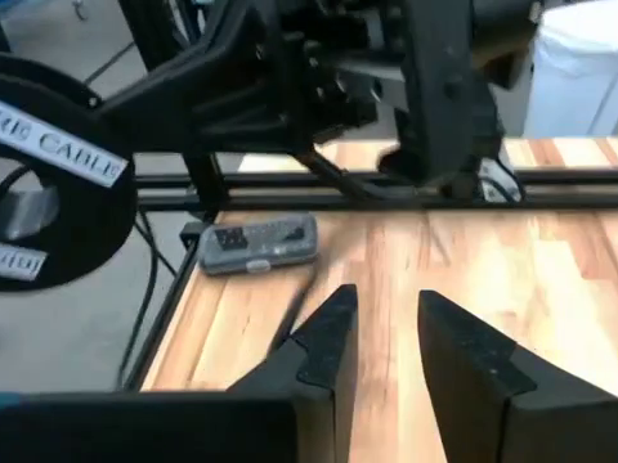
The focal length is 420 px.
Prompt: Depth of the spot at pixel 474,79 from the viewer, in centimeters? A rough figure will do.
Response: 10 cm.

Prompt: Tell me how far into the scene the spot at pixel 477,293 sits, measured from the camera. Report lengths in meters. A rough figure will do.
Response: 0.48 m.

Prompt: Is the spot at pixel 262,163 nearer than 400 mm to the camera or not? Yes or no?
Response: No.

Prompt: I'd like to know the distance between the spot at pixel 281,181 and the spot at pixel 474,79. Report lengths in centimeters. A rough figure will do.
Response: 56 cm.

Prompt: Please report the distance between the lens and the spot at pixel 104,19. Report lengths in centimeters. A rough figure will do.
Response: 389 cm.

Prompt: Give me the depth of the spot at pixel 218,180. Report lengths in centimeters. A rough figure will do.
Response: 62 cm.

